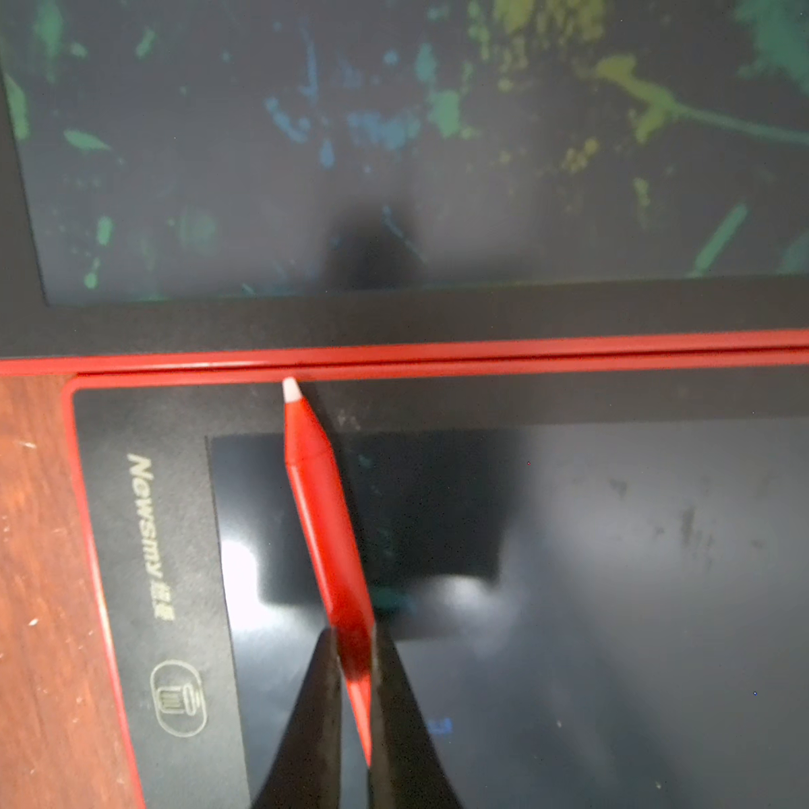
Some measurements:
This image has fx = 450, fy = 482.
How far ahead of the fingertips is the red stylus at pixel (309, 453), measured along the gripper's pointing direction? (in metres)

0.006m

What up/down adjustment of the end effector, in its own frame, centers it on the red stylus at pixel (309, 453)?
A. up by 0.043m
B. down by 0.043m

A. up by 0.043m

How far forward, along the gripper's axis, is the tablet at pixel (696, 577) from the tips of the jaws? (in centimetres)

0.5cm

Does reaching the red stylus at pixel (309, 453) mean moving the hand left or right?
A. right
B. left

B. left

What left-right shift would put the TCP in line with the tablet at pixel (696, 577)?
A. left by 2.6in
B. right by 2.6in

B. right by 2.6in

